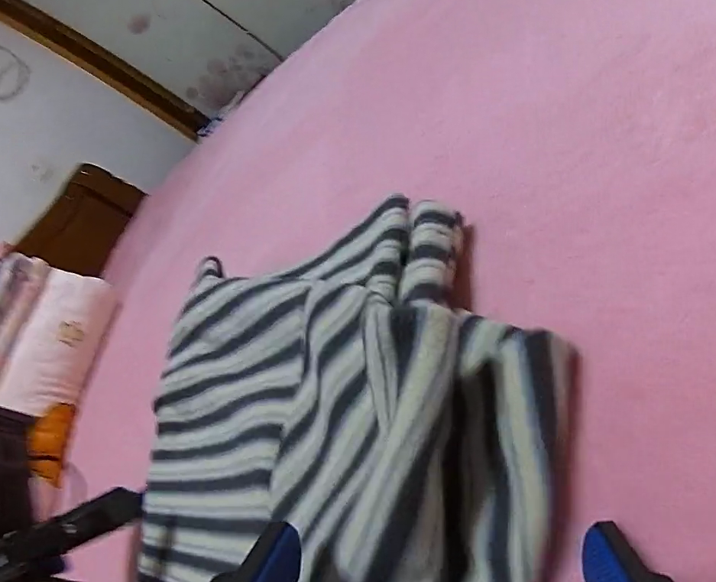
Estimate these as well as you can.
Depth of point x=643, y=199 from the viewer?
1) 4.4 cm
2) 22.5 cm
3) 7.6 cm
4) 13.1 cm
4
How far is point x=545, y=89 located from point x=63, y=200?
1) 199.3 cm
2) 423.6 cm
1
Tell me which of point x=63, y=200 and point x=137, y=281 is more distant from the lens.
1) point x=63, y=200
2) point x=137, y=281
1
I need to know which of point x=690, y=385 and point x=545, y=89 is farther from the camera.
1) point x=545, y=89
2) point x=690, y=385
1
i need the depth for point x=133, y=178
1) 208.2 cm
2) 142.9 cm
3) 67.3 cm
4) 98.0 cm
1
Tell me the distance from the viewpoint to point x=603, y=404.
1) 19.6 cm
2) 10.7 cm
2
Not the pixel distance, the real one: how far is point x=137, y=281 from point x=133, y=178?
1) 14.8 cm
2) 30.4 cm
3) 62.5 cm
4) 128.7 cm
4
